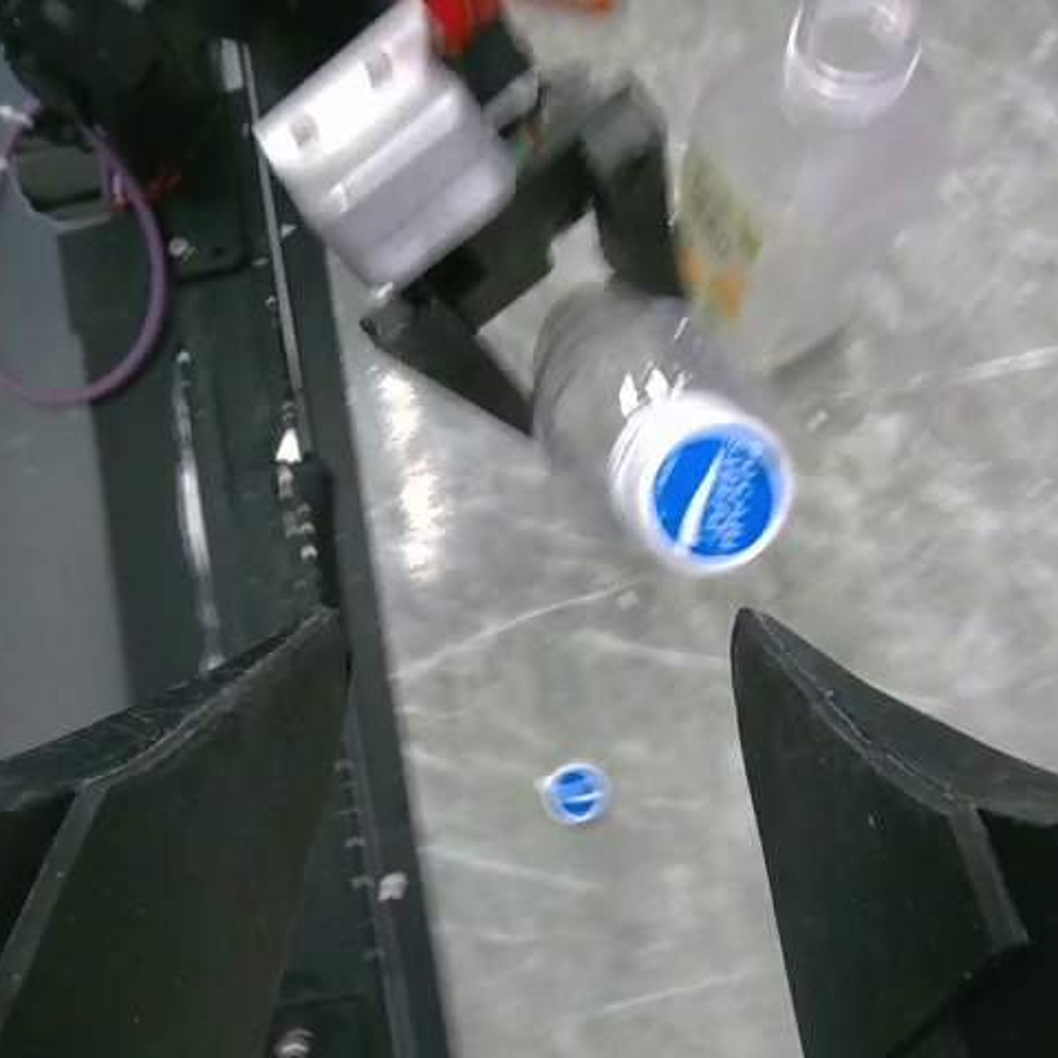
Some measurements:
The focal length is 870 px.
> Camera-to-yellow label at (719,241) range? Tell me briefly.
14.2 inches.
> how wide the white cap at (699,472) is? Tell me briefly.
Somewhere near 1.4 inches.
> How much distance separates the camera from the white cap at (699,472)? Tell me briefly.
6.2 inches from the camera.
